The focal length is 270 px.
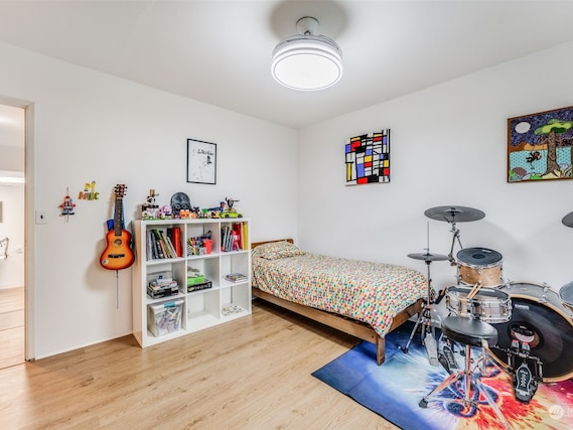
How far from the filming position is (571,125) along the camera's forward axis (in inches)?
78.2

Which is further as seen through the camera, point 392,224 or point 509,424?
point 392,224

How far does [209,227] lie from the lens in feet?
10.5

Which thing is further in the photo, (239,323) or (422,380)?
(239,323)

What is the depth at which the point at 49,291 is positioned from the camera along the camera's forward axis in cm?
246

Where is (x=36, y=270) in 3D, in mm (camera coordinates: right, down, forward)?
(-2088, 465, 2389)

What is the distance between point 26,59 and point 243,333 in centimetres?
304

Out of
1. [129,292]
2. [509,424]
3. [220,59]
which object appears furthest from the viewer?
[129,292]

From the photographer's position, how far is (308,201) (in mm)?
4209

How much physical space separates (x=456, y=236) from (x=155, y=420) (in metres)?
2.76

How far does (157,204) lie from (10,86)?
1420mm

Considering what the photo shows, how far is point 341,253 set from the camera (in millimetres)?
3729

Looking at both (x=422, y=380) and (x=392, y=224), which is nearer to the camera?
(x=422, y=380)

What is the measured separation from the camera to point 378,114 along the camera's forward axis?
10.8 ft

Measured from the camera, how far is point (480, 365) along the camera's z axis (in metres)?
2.06

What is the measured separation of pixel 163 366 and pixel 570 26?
4.03 metres

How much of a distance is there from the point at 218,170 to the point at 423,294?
2735mm

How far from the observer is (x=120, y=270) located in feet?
9.13

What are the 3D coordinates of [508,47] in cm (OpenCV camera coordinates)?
(181, -137, 210)

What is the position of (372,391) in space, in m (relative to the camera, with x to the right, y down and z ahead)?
(0.60, 1.23, 1.86)

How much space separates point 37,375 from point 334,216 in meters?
3.31

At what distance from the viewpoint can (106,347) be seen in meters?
2.58

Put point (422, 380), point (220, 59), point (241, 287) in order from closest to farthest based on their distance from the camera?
1. point (422, 380)
2. point (220, 59)
3. point (241, 287)
